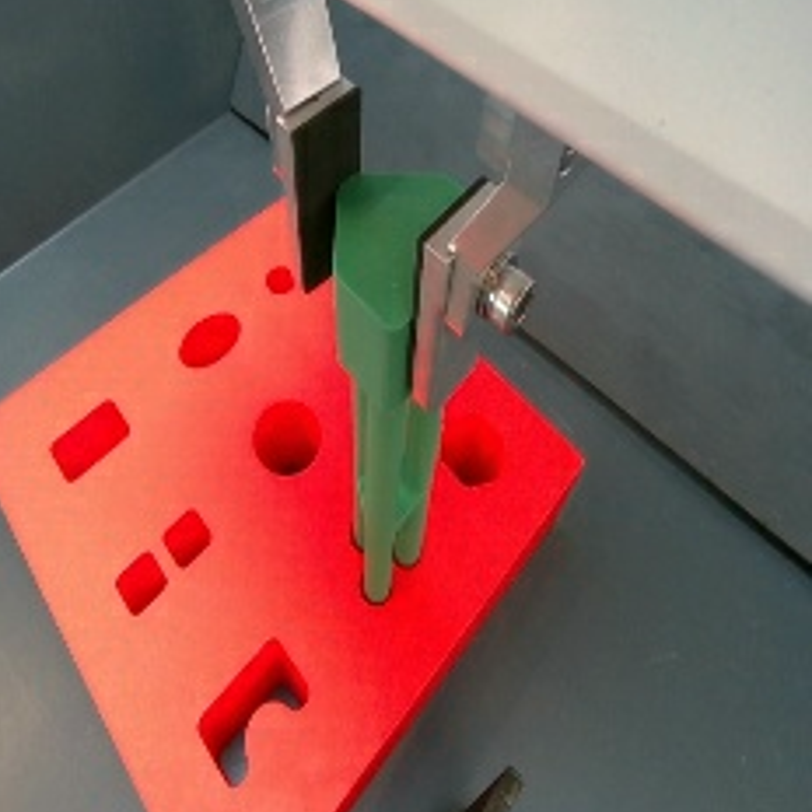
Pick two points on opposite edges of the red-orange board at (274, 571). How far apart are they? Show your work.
Actual span ≈ 23.6 cm
Opposite edges: (30, 384), (427, 689)
Span in the image = √((427 - 30)² + (689 - 384)²) = 501 px
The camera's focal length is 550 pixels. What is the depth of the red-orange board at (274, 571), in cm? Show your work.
Distance = focal length · actual span / span in the image = 550 · 23.6 / 501 = 25.9 cm
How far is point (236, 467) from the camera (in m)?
0.273
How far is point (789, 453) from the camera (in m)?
0.308
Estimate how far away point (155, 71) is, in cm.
43.7
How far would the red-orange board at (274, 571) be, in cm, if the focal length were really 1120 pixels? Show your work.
Distance = focal length · actual span / span in the image = 1120 · 23.6 / 501 = 52.8 cm
